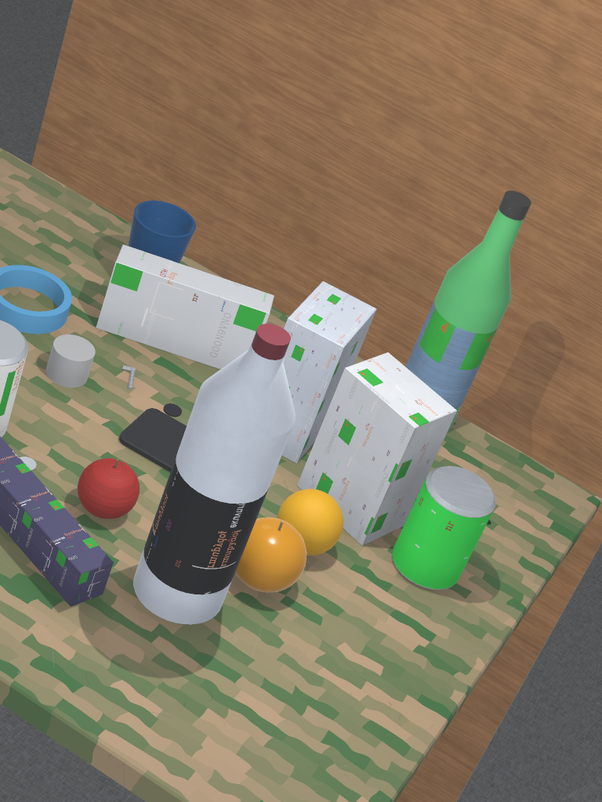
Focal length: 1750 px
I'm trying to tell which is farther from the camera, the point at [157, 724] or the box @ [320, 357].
the box @ [320, 357]

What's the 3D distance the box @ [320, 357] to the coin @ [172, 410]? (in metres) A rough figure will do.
~0.2 meters

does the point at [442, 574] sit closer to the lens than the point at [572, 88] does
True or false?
true

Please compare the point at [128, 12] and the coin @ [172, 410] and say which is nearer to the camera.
the coin @ [172, 410]

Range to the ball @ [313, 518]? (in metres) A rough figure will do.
~1.7 meters

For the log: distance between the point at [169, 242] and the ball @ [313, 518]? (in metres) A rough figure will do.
~0.4 meters

